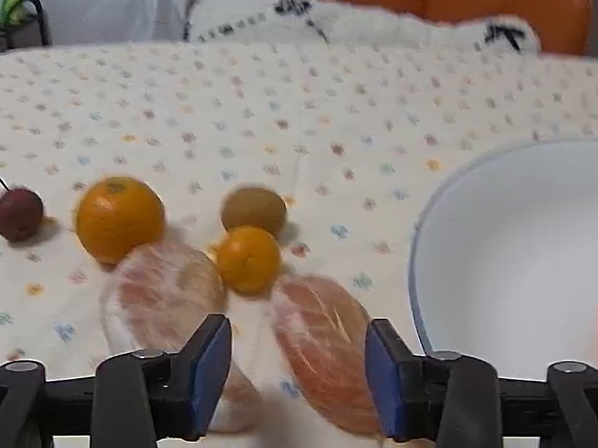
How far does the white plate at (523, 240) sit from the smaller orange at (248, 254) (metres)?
~0.111m

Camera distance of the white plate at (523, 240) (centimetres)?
~22.3cm

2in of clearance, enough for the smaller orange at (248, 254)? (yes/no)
yes

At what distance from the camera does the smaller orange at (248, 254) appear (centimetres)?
~22.0cm

